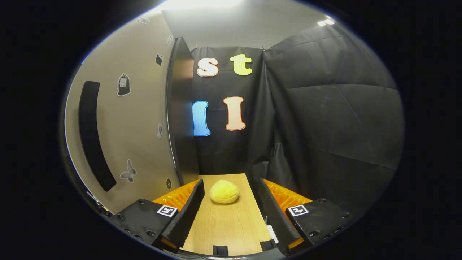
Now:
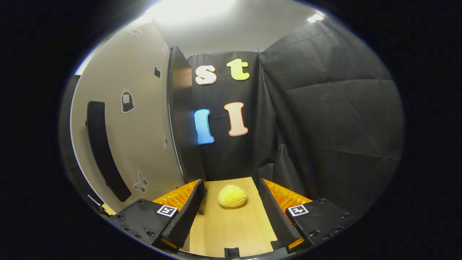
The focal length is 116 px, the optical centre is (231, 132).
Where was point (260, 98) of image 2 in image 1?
[260, 94]
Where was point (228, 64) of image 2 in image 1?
[231, 58]
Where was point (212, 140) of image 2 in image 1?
[208, 133]
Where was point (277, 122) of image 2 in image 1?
[275, 120]
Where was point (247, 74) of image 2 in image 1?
[249, 70]
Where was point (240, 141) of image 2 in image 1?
[236, 136]
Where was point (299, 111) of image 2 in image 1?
[299, 111]
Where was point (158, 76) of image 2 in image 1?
[159, 63]
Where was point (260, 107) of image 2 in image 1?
[260, 103]
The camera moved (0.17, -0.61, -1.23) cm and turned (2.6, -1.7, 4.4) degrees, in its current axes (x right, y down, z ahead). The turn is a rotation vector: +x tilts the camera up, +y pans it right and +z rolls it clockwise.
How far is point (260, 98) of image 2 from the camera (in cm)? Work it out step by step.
Same point in image 1: (260, 94)
Lens distortion: too large to triangulate
Depth ≈ 95.6 cm
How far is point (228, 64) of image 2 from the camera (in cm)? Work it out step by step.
Same point in image 1: (231, 58)
Lens distortion: too large to triangulate
Depth ≈ 92.8 cm
